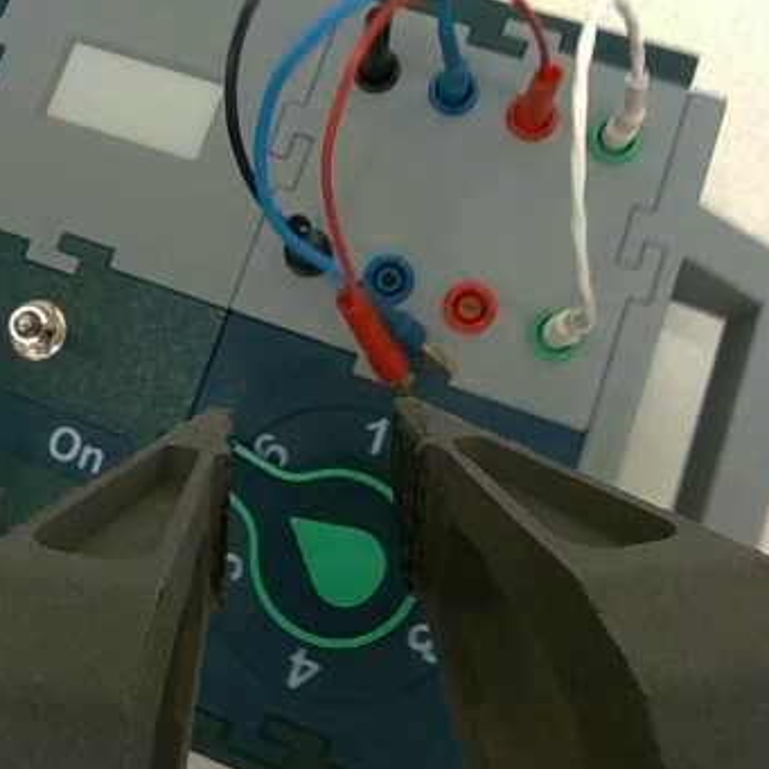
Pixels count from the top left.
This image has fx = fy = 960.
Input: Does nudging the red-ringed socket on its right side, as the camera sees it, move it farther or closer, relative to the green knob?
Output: Closer
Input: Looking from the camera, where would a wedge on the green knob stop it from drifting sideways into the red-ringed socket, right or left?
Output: Right
